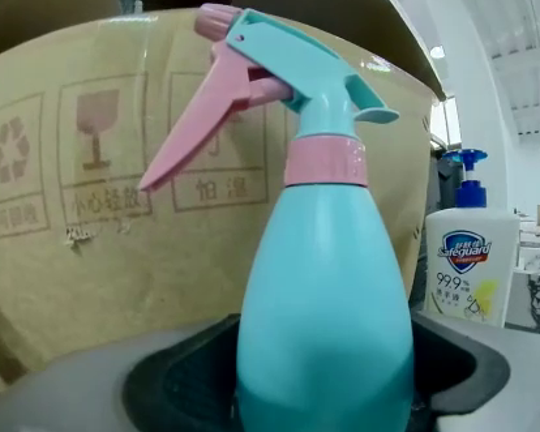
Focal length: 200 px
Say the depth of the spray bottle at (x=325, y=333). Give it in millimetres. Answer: 48 millimetres
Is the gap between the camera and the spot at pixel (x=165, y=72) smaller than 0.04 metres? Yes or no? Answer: No
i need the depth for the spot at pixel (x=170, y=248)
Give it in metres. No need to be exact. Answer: 0.10 metres
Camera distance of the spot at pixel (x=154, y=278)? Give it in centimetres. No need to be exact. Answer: 10 centimetres
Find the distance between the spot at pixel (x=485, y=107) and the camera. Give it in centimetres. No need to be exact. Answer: 57 centimetres
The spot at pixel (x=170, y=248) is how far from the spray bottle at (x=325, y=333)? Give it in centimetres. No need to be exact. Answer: 8 centimetres
